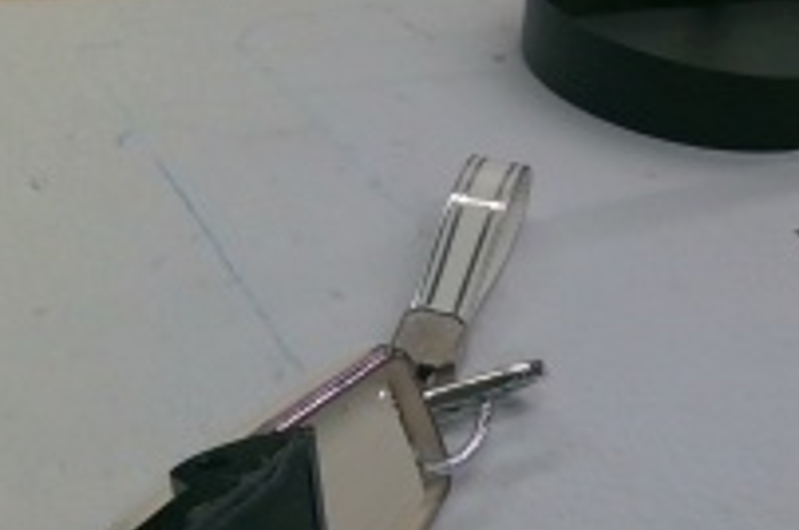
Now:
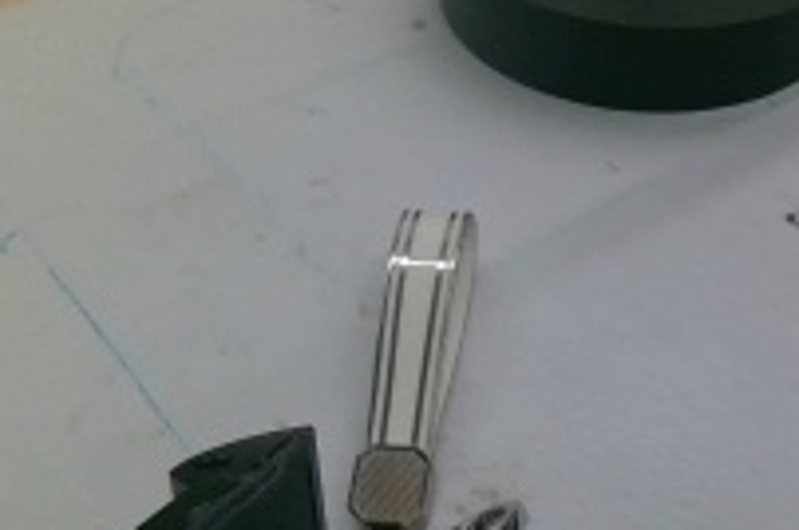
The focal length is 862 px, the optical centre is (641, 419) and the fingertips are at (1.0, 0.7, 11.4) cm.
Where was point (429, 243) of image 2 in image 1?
[487, 186]
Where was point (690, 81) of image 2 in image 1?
[726, 121]
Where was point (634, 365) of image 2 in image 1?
[652, 306]
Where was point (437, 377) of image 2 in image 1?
[480, 277]
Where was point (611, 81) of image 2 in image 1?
[657, 112]
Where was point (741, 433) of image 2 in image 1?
[739, 366]
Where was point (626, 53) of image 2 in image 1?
[675, 88]
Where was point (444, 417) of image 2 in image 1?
[483, 307]
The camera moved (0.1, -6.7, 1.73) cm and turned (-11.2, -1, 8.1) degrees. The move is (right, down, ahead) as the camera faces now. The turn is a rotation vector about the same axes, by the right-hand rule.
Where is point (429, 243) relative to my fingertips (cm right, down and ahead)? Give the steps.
In image 1: (487, 186)
Lens distortion: small
With the camera's turn undone = (487, 186) rotated by (11.2, 1, -8.1) degrees = (446, 20)
Disparity in y = 20 - 243 = -223 px
Pixels from centre = 20 - 419 = -399 px
Depth = (focal length · move down - pixels from centre · move ahead) / disparity = (862 · (-6.7) - (-399) · 1.73) / (-223) = (-5775.4 - (-690.27)) / (-223) = -5085.13 / (-223) = 22.8 cm
Right of the camera = (x - centre x) · depth / focal length = (429 - 641) · 22.8 / 862 = -5.6 cm
Down from the camera = (y - centre y) · depth / focal length = (243 - 419) · 22.8 / 862 = -4.7 cm
From the fingertips = (right, down, depth) - fingertips = (-5.6, -4.7, 22.8) - (1.0, 0.7, 11.4) = (-6.6, -5.4, 11.4) cm
Would closing now pinch that exact spot? no
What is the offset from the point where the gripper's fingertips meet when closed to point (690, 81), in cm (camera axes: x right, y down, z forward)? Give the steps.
In image 1: (726, 121)
Lens distortion: small
With the camera's turn undone = (726, 121) rotated by (11.2, 1, -8.1) degrees = (690, -96)
Disparity in y = -96 - 81 = -177 px
Pixels from centre = -96 - 419 = -515 px
Depth = (focal length · move down - pixels from centre · move ahead) / disparity = (862 · (-6.7) - (-515) · 1.73) / (-177) = (-5775.4 - (-890.95)) / (-177) = -4884.45 / (-177) = 27.6 cm
Right of the camera = (x - centre x) · depth / focal length = (690 - 641) · 27.6 / 862 = 1.6 cm
Down from the camera = (y - centre y) · depth / focal length = (81 - 419) · 27.6 / 862 = -10.8 cm
From the fingertips = (right, down, depth) - fingertips = (1.6, -10.8, 27.6) - (1.0, 0.7, 11.4) = (0.6, -11.5, 16.2) cm
Would closing now pinch that exact spot? no
